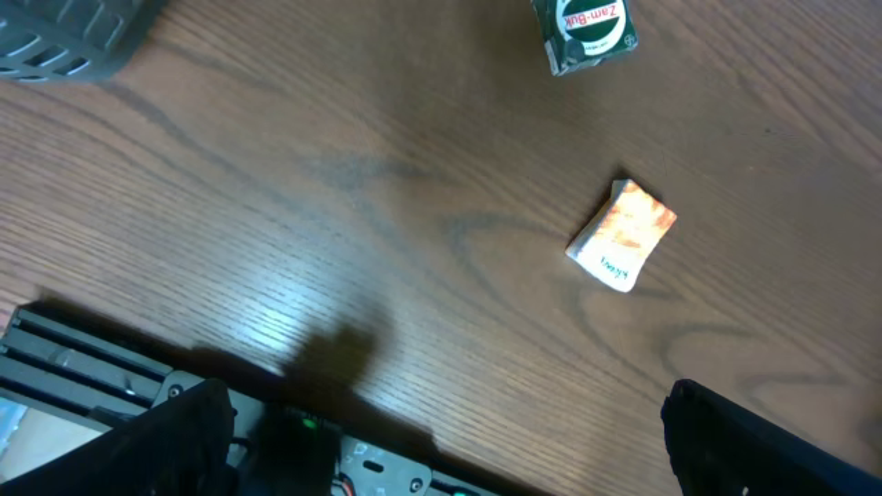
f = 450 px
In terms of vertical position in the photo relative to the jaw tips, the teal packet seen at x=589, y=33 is further up.
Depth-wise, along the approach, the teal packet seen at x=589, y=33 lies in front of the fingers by 288 mm.
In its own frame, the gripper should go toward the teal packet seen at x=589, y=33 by 106 mm to the right and 70 mm up.
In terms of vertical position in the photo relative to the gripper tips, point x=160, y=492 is further down.
